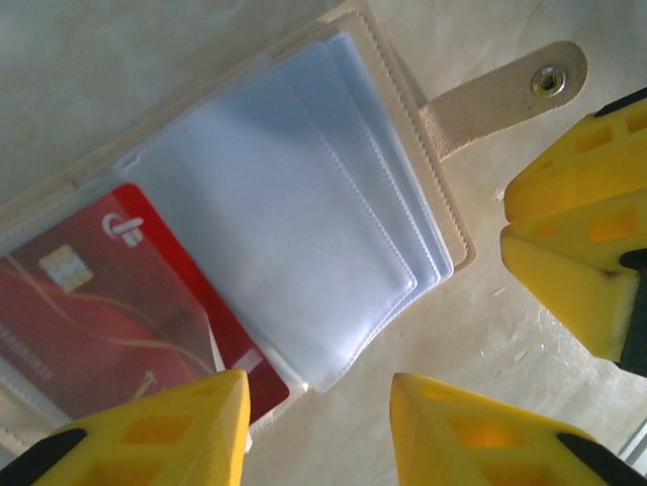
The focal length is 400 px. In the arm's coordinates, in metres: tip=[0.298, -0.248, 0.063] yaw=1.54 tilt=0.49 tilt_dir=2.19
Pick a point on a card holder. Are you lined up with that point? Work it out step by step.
Card holder: at (244, 176)
Going straight down, the gripper lands at: (273, 333)
Gap right in the picture ≈ -0.009 m
Gap up in the picture ≈ 0.050 m
Picture right, in the arm's axes = (cos(yaw), sin(yaw)) = (cos(1.54), sin(1.54)) = (0.031, 1.000)
Picture up, in the arm's axes = (-sin(yaw), cos(yaw)) = (-1.000, 0.031)
Move = gap right × picture right + gap up × picture up = -0.009 × (0.031, 1.000) + 0.050 × (-1.000, 0.031) = (-0.050, -0.007) m
New position = tip + move = (0.298, -0.248) + (-0.050, -0.007) = (0.248, -0.255) m
Distance to move = √((-0.050)² + (-0.007)²) = 0.050 m
Lined up (within 0.02 m)? 0.050 ≥ 0.02, so no
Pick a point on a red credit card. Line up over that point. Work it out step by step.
Red credit card: at (113, 319)
Going straight down, the gripper lands at: (273, 333)
Gap right in the picture ≈ -0.046 m
Gap up in the picture ≈ 0.011 m
Picture right, in the arm's axes = (cos(yaw), sin(yaw)) = (cos(1.54), sin(1.54)) = (0.031, 1.000)
Picture up, in the arm's axes = (-sin(yaw), cos(yaw)) = (-1.000, 0.031)
Move = gap right × picture right + gap up × picture up = -0.046 × (0.031, 1.000) + 0.011 × (-1.000, 0.031) = (-0.012, -0.046) m
New position = tip + move = (0.298, -0.248) + (-0.012, -0.046) = (0.286, -0.294) m
Distance to move = √((-0.012)² + (-0.046)²) = 0.048 m
Lined up before moving (within 0.02 m)? 0.048 ≥ 0.02, so no
